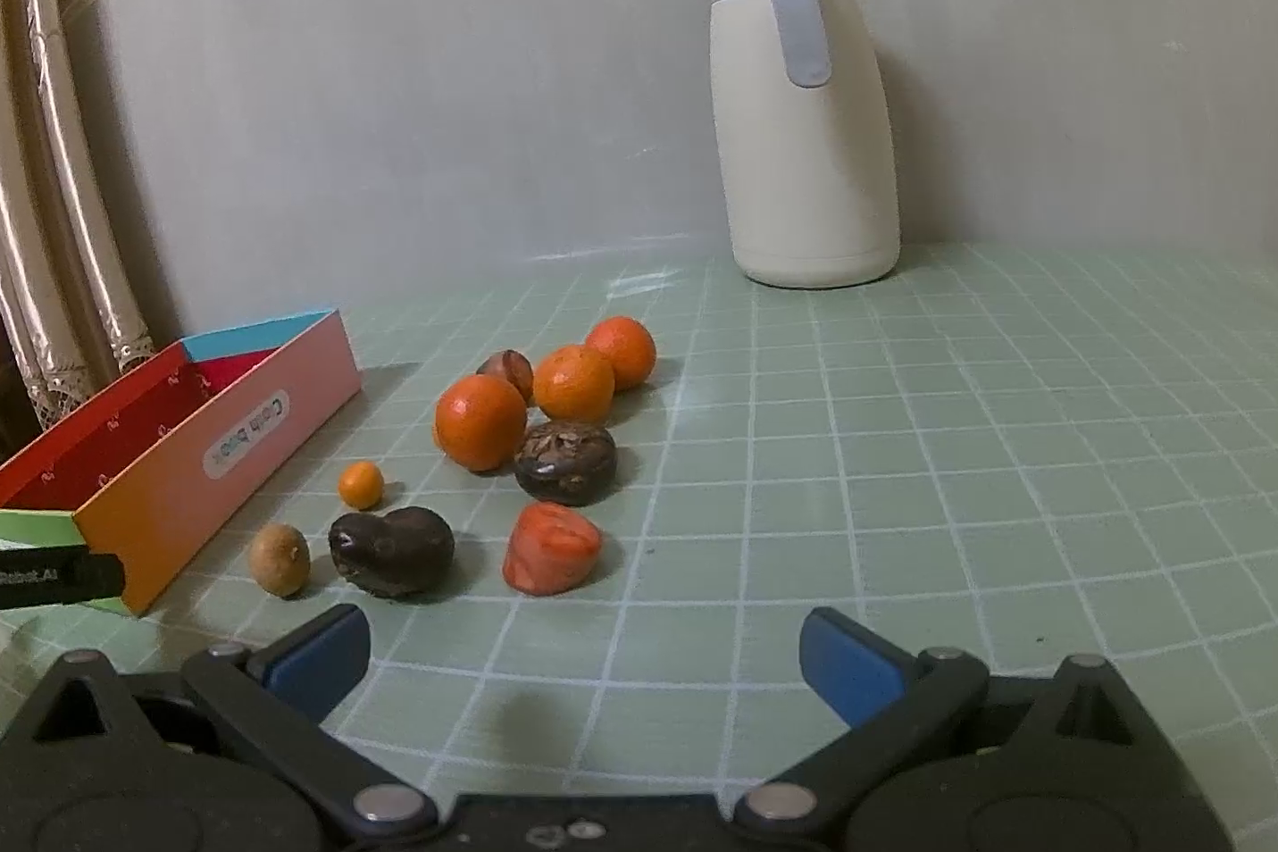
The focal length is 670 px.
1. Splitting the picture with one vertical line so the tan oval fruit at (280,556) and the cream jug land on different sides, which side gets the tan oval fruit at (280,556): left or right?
left
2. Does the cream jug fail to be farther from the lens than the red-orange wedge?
no
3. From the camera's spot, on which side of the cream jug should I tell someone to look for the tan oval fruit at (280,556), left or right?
left
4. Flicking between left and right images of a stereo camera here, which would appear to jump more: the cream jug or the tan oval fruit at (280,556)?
the tan oval fruit
